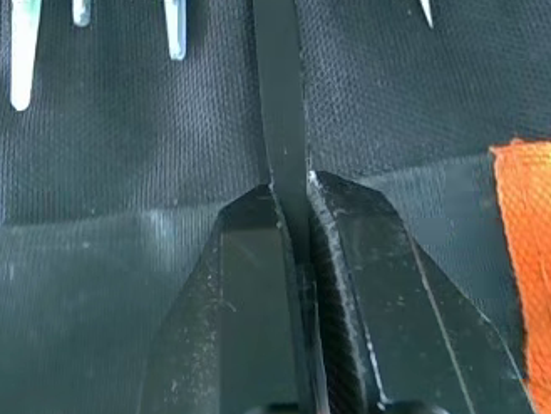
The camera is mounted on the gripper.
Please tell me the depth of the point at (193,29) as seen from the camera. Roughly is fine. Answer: 13 centimeters from the camera.
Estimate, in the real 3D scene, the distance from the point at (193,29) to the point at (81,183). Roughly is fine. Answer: Around 4 centimeters.
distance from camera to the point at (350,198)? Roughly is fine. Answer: Looks like 9 centimeters.
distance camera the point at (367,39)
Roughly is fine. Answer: Approximately 13 centimeters.
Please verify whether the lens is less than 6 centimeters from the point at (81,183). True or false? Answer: false
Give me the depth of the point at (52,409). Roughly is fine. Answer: Its depth is about 11 centimeters.
